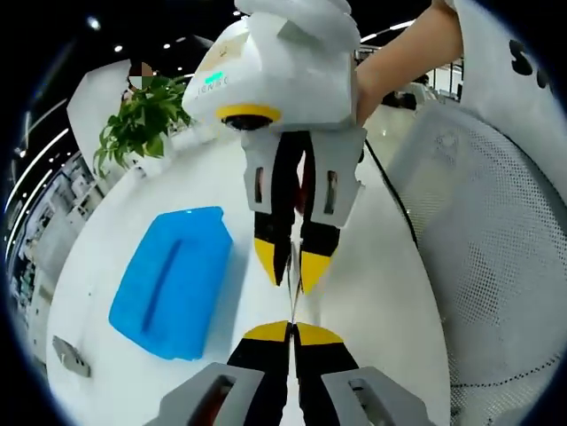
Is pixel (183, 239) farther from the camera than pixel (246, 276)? yep
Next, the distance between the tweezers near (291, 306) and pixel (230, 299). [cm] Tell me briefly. Best guess: 6.6 centimeters.
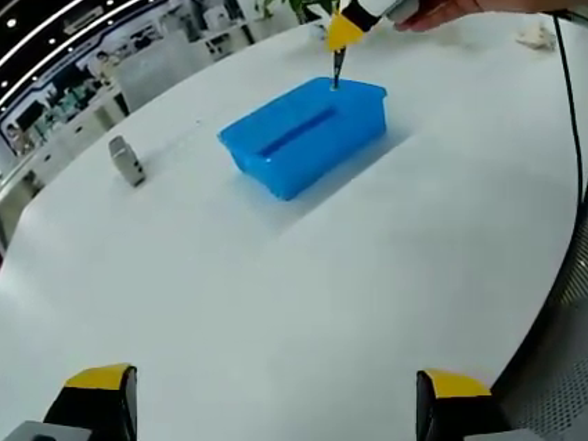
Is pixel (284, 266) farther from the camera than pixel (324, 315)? yep
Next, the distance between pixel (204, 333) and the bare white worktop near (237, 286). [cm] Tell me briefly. Best guess: 4.9 centimeters.
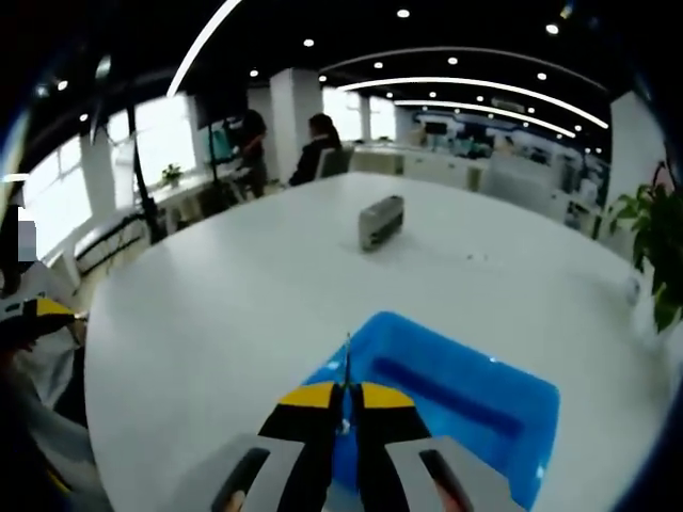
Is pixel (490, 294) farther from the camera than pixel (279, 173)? nope
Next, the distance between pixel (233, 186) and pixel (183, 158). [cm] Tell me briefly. Best guess: 243.3 centimeters.
